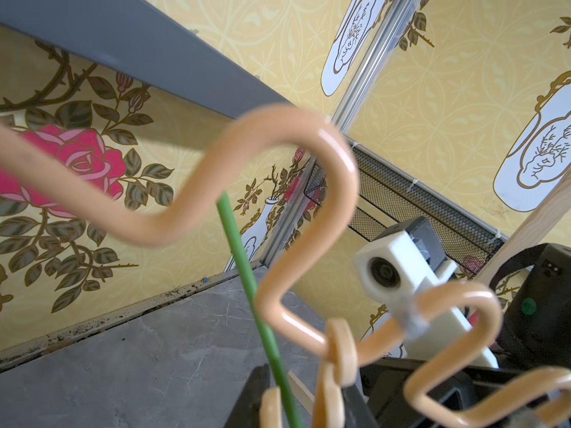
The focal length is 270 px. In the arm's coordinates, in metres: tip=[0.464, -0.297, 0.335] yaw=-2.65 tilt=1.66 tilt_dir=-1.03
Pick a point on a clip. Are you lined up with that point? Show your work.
Clip: pixel (334, 397)
Spot straight below the gripper: (296, 382)
Gap right in the image: about 0.002 m
Gap up in the image: about -0.018 m
Image right, in the arm's axes = (cos(yaw), sin(yaw)) = (cos(-2.65), sin(-2.65)) = (-0.882, -0.472)
Image up, in the arm's axes = (-sin(yaw), cos(yaw)) = (0.472, -0.882)
Move = gap right * image right + gap up * image up = 0.002 * (-0.882, -0.472) + (-0.018) * (0.472, -0.882) = (-0.010, 0.015) m
Target = tip + move = (0.464, -0.297) + (-0.010, 0.015) = (0.454, -0.282) m
Distance to move = sqrt((-0.010)^2 + 0.015^2) = 0.018 m
Lined up (within 0.02 m)? 0.018 < 0.02, so yes
